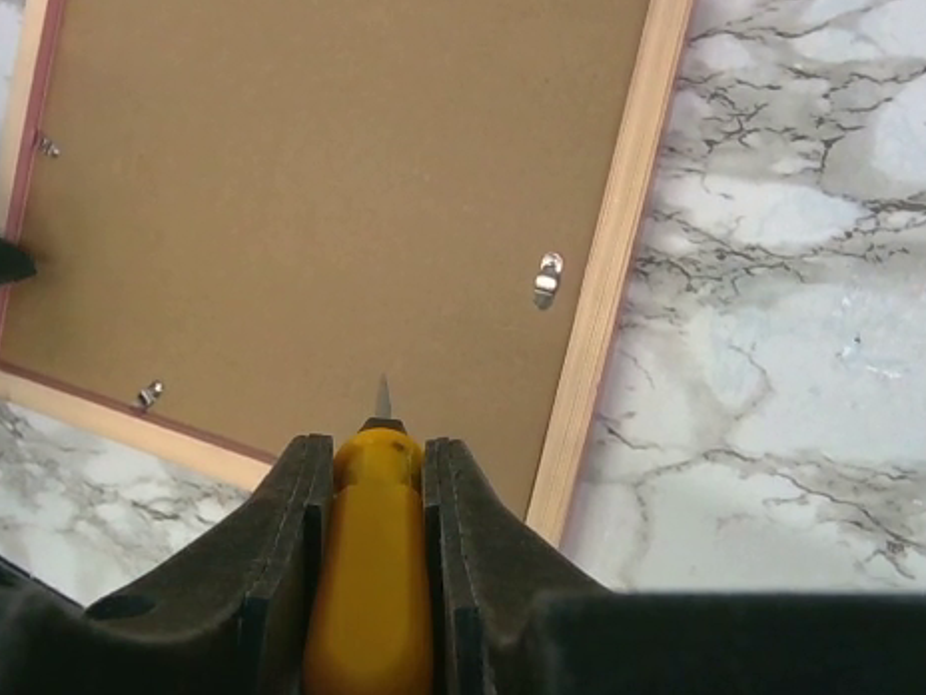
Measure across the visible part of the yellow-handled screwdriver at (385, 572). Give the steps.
True size ≈ 1.1 cm
Edges: (322, 572), (426, 572)
Apparent size = 426 - 322 = 104 px
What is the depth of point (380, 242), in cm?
34.4
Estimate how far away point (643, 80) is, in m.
0.30
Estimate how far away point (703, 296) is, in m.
0.30
